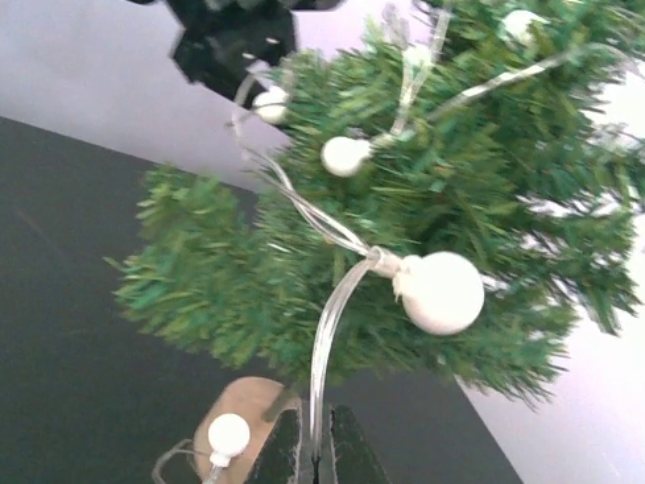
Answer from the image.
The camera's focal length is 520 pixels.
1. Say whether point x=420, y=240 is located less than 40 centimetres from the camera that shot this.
Yes
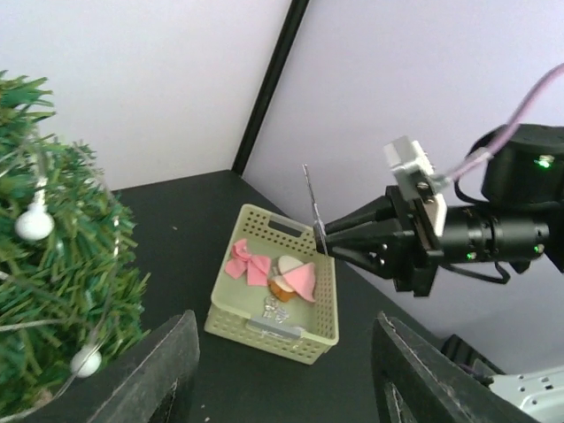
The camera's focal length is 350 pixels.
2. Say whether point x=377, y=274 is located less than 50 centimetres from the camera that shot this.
Yes
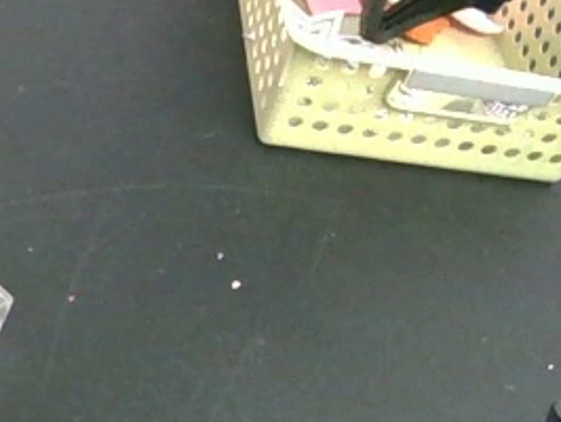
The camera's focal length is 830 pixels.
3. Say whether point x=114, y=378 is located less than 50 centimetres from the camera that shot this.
Yes
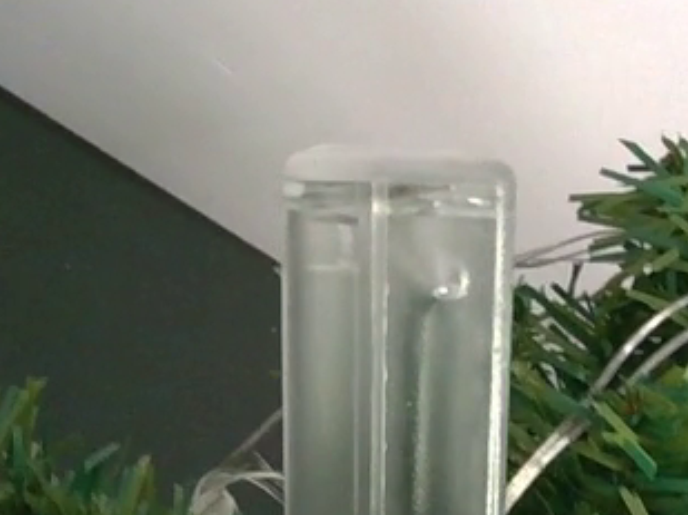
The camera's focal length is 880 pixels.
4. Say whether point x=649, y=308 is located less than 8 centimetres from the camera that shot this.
No
